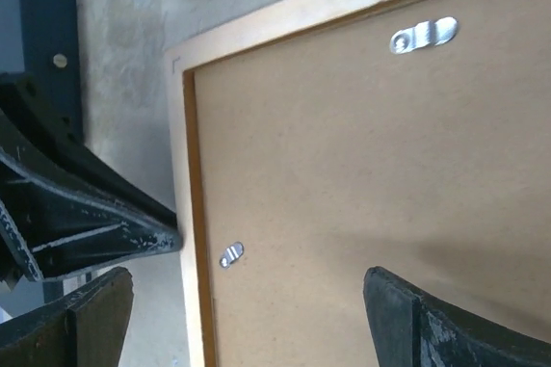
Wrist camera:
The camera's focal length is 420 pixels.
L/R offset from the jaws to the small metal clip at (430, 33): Right 65 mm
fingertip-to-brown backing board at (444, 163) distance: 83 mm
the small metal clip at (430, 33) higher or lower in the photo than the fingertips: Higher
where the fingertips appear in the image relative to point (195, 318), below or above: Above
